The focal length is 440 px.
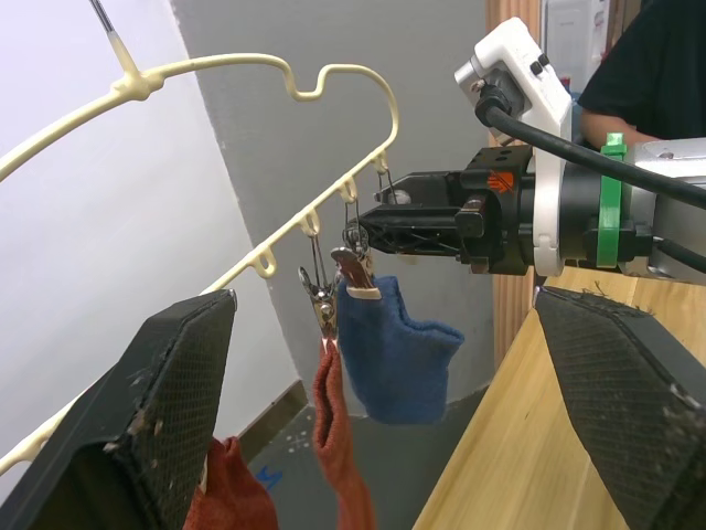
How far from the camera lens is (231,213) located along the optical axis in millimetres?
1075

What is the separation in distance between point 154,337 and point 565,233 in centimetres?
17.7

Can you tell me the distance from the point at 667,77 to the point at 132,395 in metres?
1.006

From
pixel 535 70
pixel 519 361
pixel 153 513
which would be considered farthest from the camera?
pixel 519 361

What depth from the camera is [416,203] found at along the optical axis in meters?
0.230

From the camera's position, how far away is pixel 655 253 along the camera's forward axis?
174 mm

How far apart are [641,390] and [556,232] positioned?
13.6cm

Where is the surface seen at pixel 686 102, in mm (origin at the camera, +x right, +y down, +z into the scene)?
(618, -278, 766)

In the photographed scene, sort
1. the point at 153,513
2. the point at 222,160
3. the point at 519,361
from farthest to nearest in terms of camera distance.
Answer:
the point at 222,160, the point at 519,361, the point at 153,513

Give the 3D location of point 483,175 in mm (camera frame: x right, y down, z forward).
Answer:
(65, -38, 201)

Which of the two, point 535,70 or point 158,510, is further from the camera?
point 535,70

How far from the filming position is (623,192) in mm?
176

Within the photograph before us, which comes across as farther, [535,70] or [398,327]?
[398,327]

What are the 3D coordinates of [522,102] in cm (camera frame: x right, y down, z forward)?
(7.3, -6.4, 17.7)

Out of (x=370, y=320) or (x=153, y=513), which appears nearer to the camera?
(x=153, y=513)

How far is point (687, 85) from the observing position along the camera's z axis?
0.758 meters

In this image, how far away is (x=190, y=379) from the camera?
7.4 cm

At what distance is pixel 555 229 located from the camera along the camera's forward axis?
0.189m

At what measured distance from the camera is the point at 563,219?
189 millimetres

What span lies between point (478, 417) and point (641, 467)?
13.75 inches

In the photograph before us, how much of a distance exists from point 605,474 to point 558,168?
0.140 meters

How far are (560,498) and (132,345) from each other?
0.353 meters

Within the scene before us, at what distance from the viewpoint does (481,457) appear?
0.356m
